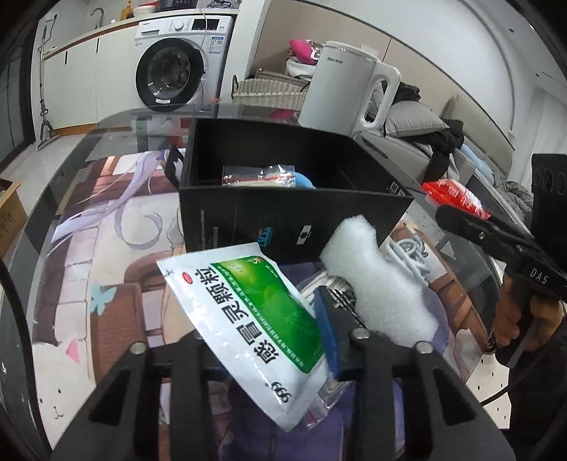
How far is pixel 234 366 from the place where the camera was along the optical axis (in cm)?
6.9

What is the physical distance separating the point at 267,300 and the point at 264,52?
6.123 feet

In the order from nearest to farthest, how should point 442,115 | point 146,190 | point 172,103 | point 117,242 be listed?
1. point 117,242
2. point 146,190
3. point 172,103
4. point 442,115

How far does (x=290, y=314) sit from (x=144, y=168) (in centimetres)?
24.1

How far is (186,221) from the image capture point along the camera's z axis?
0.112 meters

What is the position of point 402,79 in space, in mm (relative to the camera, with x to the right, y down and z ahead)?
(1095, -1428, 1389)

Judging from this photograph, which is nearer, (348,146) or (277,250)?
(277,250)

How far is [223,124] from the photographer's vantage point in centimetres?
18.3

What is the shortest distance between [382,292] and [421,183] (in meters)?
1.599

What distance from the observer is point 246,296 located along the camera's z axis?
0.097 metres

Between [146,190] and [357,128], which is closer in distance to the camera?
[146,190]

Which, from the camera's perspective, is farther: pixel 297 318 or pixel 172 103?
pixel 172 103

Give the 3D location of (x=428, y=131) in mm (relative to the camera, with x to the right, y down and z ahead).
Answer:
(993, -710, 1105)

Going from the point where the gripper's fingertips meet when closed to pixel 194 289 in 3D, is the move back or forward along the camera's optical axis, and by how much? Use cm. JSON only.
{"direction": "back", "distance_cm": 4.6}

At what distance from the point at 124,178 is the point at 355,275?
0.257m

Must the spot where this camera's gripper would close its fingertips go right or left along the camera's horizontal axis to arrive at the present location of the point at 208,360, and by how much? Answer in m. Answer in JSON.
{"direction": "left", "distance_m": 0.027}

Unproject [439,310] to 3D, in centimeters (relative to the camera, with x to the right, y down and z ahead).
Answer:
(16.7, 7.9, 17.7)

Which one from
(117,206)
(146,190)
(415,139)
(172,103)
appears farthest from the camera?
(415,139)

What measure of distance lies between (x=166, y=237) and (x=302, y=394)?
0.502ft

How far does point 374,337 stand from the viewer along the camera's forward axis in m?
0.074

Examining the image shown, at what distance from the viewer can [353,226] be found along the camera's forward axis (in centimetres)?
13.9

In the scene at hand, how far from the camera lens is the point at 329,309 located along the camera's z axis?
0.097m

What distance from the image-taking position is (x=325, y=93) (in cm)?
38.9

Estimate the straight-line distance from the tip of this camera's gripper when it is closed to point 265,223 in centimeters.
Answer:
4.3

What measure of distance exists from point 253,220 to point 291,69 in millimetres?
1549

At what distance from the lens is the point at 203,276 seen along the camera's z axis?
0.092 metres

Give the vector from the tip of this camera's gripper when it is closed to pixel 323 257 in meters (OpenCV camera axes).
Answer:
(0.029, -0.020, 0.021)
